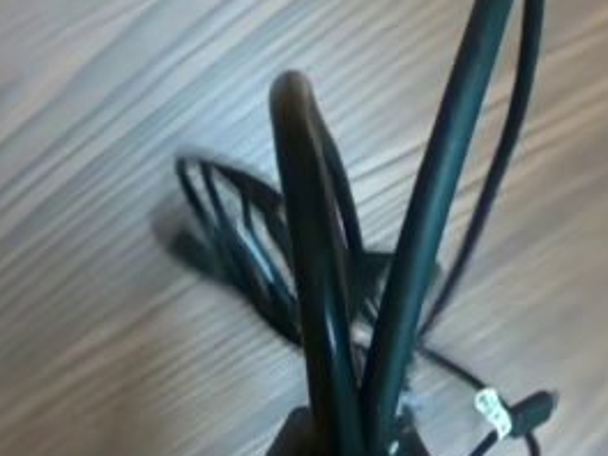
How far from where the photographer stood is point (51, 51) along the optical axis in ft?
1.168

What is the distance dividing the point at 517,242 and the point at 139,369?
0.199 m

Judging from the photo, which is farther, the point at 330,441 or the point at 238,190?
the point at 238,190

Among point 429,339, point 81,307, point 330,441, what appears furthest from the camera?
point 429,339

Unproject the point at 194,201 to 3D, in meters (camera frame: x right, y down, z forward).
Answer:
(-0.052, -0.013, 0.364)

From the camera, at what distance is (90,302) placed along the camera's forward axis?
355 mm

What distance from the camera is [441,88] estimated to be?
386mm

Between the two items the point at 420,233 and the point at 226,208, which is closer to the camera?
the point at 420,233

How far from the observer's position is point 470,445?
38.2 cm

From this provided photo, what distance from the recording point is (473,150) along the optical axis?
1.275 ft

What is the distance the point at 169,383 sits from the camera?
1.178 feet

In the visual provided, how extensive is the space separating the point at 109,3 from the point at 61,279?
13.2 centimetres

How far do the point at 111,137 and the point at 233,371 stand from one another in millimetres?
125

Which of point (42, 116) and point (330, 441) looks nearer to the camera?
point (330, 441)

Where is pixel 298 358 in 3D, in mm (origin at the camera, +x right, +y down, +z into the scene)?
(-2, 63, 369)

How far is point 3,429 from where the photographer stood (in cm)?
34.7

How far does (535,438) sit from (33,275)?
261mm

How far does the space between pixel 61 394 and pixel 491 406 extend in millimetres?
209

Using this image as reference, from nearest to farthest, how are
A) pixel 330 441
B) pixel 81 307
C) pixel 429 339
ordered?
pixel 330 441 → pixel 81 307 → pixel 429 339

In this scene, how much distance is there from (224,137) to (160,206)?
1.78 inches

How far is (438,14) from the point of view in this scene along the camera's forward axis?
0.388 meters

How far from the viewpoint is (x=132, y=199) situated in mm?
359

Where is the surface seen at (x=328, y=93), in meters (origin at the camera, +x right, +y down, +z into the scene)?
(0.013, -0.068, 0.377)
